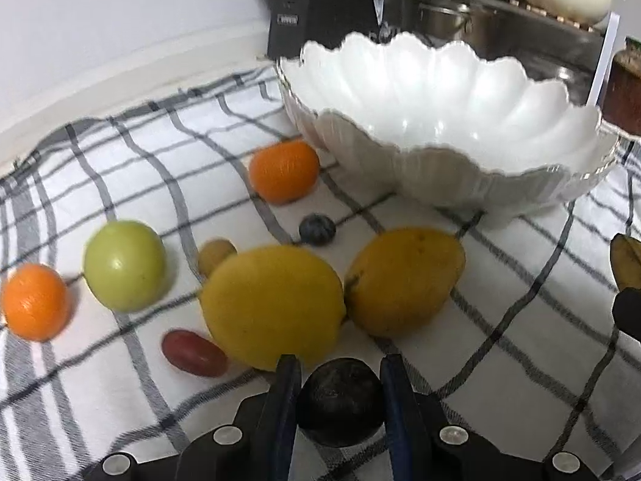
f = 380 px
Question: ok so the green apple and the checked cloth, which one is further away from the camera in this shot
Use a full sentence.
Answer: Of the green apple and the checked cloth, the one farther from the camera is the checked cloth.

Question: Tell me the distance from the camera to the large lemon. Use a full sentence.
Answer: Seen from the camera, the large lemon lies at a depth of 14.0 cm.

Question: I'd like to know the distance between the checked cloth at (515, 320) and the large lemon at (272, 306). Use a full sentence.
Answer: The actual distance between the checked cloth and the large lemon is close to 13.4 cm.

Question: which is deeper the dark round fruit at (340, 400) or the small dark berry
Use a full sentence.
Answer: Comparing how far the dark round fruit at (340, 400) and the small dark berry are from the camera, the farther is the small dark berry.

Question: Report the depth value at the mango. Use a full sentence.
Answer: Along the camera's viewing axis, the mango is 16.5 cm out.

